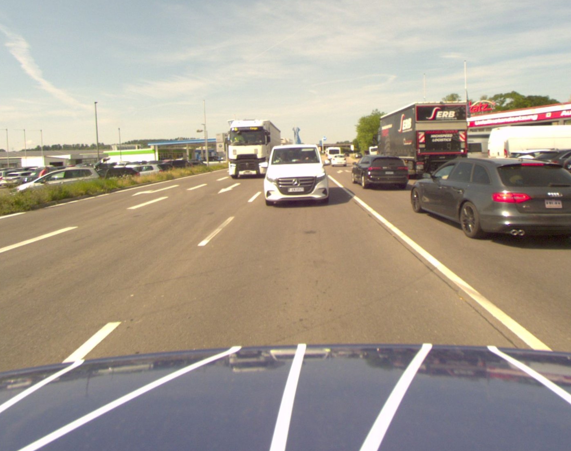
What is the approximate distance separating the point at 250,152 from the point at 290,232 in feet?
53.6

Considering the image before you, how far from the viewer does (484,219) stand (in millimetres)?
5860

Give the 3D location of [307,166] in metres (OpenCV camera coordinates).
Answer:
(0.74, -1.93, 11.97)

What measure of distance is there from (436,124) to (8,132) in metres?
64.3

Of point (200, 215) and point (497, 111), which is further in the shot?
point (497, 111)

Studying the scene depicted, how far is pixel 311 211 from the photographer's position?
10.7m

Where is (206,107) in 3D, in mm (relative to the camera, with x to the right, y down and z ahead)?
(-8770, -13162, 40259)

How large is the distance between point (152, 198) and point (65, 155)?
69.7 metres

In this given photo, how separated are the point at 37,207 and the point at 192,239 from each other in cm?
822

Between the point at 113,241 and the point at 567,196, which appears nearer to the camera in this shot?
the point at 567,196

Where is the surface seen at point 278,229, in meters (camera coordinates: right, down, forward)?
(-0.12, 0.06, 8.34)

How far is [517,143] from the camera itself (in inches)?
759

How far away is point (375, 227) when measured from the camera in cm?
821

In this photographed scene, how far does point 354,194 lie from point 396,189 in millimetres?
1656

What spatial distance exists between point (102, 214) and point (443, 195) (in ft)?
33.0

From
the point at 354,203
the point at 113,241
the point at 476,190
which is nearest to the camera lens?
the point at 476,190

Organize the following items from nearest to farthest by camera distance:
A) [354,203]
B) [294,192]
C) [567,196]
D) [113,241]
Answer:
[567,196] → [113,241] → [294,192] → [354,203]

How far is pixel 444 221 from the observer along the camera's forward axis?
297 inches

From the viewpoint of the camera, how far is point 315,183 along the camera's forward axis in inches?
436

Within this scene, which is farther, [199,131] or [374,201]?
[199,131]

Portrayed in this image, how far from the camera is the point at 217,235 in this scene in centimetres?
815

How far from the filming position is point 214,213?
11.1 metres

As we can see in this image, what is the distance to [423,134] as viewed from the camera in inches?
642
